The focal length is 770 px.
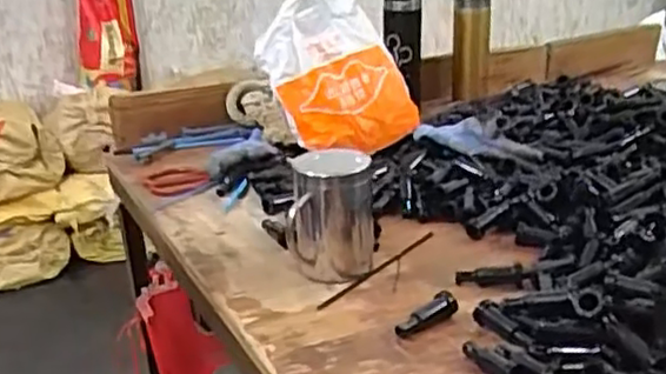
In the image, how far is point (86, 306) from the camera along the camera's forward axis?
2134mm

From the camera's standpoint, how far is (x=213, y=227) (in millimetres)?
915

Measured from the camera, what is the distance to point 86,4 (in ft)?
8.367

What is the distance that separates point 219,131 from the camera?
120.4cm

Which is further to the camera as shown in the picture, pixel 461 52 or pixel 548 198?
pixel 461 52

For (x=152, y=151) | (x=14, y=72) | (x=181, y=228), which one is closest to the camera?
(x=181, y=228)

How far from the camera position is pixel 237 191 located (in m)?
1.013

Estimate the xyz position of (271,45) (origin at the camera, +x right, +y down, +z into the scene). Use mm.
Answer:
(-81, -184, 1039)

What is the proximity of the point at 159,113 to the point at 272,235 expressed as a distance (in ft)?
1.353

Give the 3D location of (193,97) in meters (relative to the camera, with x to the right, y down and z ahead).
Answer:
(-0.214, -0.135, 1.203)

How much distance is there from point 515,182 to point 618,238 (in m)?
0.214

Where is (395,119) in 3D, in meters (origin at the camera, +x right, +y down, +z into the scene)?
(0.088, -0.092, 1.092)

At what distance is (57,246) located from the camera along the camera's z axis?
7.318ft

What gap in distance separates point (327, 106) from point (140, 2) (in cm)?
167.2

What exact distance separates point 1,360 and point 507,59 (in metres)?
1.458

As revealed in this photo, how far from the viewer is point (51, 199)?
2190mm

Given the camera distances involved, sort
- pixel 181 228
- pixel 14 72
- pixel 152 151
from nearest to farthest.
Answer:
pixel 181 228 < pixel 152 151 < pixel 14 72

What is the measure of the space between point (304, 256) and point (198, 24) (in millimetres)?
1965

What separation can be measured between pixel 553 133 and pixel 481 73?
251mm

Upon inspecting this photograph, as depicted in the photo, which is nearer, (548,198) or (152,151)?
(548,198)

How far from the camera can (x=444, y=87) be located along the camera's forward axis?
139.2 cm

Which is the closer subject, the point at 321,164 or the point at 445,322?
the point at 445,322

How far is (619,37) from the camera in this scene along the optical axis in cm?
158.0
